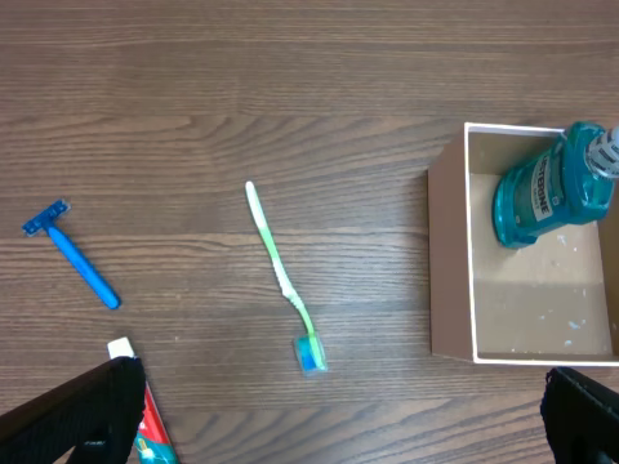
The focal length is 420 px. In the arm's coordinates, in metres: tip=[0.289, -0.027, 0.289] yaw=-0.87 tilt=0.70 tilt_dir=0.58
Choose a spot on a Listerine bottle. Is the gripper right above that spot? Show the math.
Listerine bottle: at (553, 192)
Where the gripper would land: (306, 347)
Offset right in the image: about 0.179 m
Offset up in the image: about 0.116 m
Image right, in the arm's axes = (cos(yaw), sin(yaw)) = (cos(-0.87), sin(-0.87)) = (0.645, -0.764)
Image up, in the arm's axes = (-sin(yaw), cos(yaw)) = (0.764, 0.645)
Move = offset right * image right + offset up * image up = 0.179 * (0.645, -0.764) + 0.116 * (0.764, 0.645) = (0.204, -0.062) m
Goal = tip + move = (0.289, -0.027) + (0.204, -0.062) = (0.493, -0.089) m
Distance to move = sqrt(0.204^2 + (-0.062)^2) = 0.213 m
Lined up (within 0.02 m)? 0.213 >= 0.02, so no
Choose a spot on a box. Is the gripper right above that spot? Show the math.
Box: at (588, 298)
Where the gripper would land: (306, 347)
Offset right in the image: about 0.280 m
Offset up in the image: about 0.048 m
Image right, in the arm's axes = (cos(yaw), sin(yaw)) = (cos(-0.87), sin(-0.87)) = (0.645, -0.764)
Image up, in the arm's axes = (-sin(yaw), cos(yaw)) = (0.764, 0.645)
Move = offset right * image right + offset up * image up = 0.280 * (0.645, -0.764) + 0.048 * (0.764, 0.645) = (0.217, -0.183) m
Goal = tip + move = (0.289, -0.027) + (0.217, -0.183) = (0.506, -0.210) m
Distance to move = sqrt(0.217^2 + (-0.183)^2) = 0.284 m
Lined up (within 0.02 m)? 0.284 >= 0.02, so no
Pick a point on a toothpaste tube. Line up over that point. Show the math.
Toothpaste tube: at (152, 444)
Where the gripper would land: (306, 347)
Offset right in the image: about -0.123 m
Offset up in the image: about -0.077 m
Image right, in the arm's axes = (cos(yaw), sin(yaw)) = (cos(-0.87), sin(-0.87)) = (0.645, -0.764)
Image up, in the arm's axes = (-sin(yaw), cos(yaw)) = (0.764, 0.645)
Move = offset right * image right + offset up * image up = -0.123 * (0.645, -0.764) + (-0.077) * (0.764, 0.645) = (-0.138, 0.044) m
Goal = tip + move = (0.289, -0.027) + (-0.138, 0.044) = (0.151, 0.017) m
Distance to move = sqrt((-0.138)^2 + 0.044^2) = 0.145 m
Already lined up (within 0.02 m)? 0.145 >= 0.02, so no
